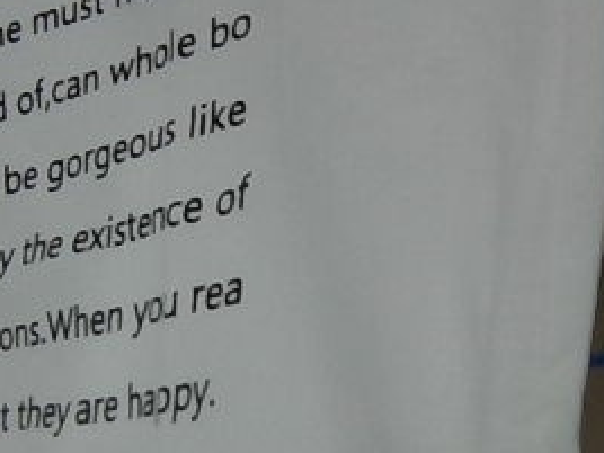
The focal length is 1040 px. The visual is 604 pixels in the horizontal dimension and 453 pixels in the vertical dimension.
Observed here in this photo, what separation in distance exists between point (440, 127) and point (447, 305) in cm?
3.8

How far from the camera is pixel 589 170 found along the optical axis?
20.2 centimetres

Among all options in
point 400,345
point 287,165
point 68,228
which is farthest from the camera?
point 68,228

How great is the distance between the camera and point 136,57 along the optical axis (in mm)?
266

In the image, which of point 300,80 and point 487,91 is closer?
point 487,91

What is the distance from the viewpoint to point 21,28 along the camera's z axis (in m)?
0.28

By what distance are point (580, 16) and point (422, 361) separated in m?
0.08

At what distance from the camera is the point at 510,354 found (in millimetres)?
197

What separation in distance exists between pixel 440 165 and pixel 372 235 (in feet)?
0.07

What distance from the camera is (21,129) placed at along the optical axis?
0.28 m

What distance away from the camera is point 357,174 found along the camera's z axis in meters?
0.23

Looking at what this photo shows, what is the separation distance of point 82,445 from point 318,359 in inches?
2.73

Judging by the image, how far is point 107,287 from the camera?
0.854 feet

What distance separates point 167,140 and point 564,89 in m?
0.10

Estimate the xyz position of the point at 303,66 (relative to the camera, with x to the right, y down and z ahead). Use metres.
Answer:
(0.000, -0.036, 0.239)

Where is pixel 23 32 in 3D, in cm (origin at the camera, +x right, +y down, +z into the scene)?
(-7.2, -5.0, 27.9)

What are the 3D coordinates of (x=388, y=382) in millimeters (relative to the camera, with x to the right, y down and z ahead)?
(18, 32, 214)

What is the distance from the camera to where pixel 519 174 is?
21.0cm

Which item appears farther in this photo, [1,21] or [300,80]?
[1,21]

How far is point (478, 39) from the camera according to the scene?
22.1 cm

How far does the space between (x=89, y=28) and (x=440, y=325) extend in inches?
4.96

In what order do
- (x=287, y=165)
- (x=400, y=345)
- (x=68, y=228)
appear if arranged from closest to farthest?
1. (x=400, y=345)
2. (x=287, y=165)
3. (x=68, y=228)

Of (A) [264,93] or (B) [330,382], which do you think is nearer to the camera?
(B) [330,382]
